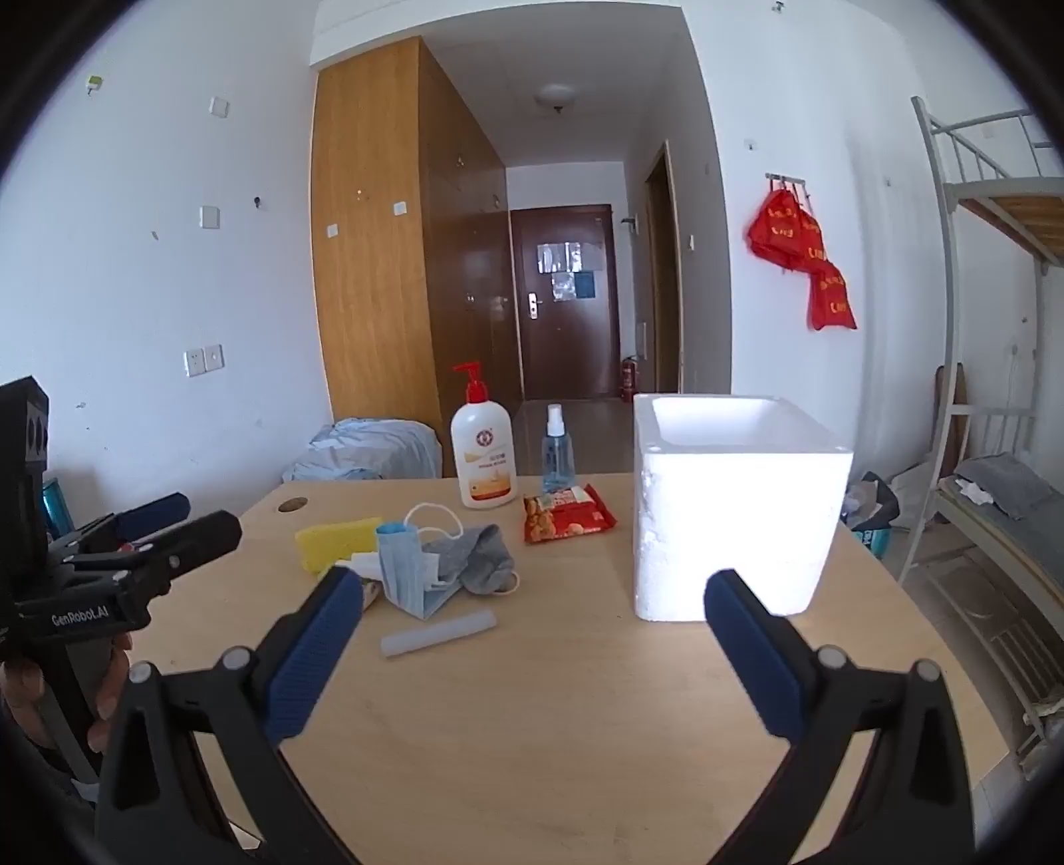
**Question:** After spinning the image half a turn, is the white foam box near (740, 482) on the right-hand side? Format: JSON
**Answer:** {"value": "no"}

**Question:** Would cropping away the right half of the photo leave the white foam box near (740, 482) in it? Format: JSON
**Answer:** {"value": "no"}

